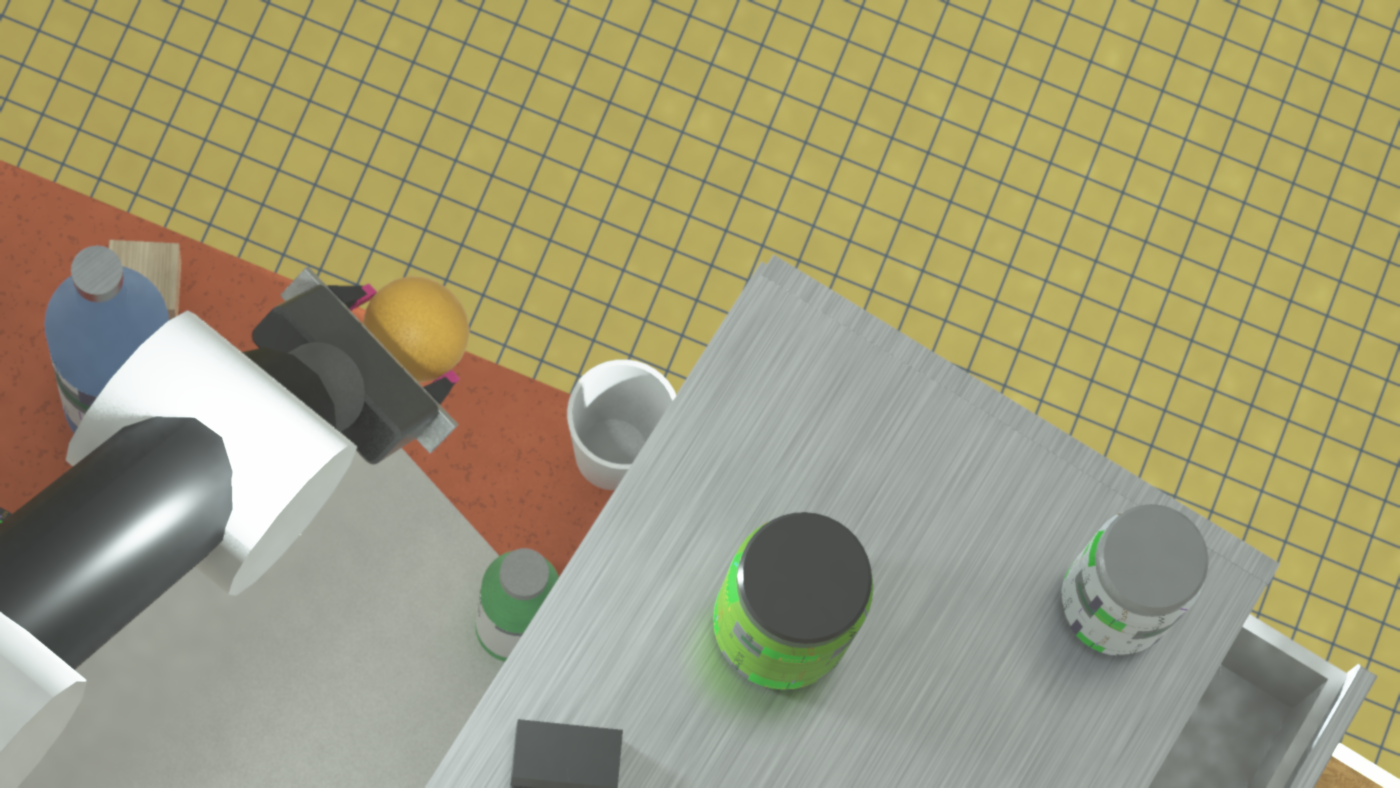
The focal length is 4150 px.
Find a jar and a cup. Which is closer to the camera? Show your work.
Jar: at (793, 600), depth ≈ 208.4 cm
Cup: at (615, 418), depth ≈ 275.3 cm
Compare the depths: 208.4 < 275.3
Answer: jar
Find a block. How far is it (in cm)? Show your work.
Position in the image: (565, 755)
Edges: (513, 751), (619, 762)
Span in the image = √((619 − 513)² + (762 − 751)²) = 107 px
Actual span ≈ 5.5 cm
Depth = focal length × actual span ÷ span in the image = 4150 × 5.5 ÷ 107 = 213.3 cm
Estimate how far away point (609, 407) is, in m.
2.73
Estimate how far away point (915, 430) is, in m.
2.23
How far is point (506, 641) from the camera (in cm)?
264.5
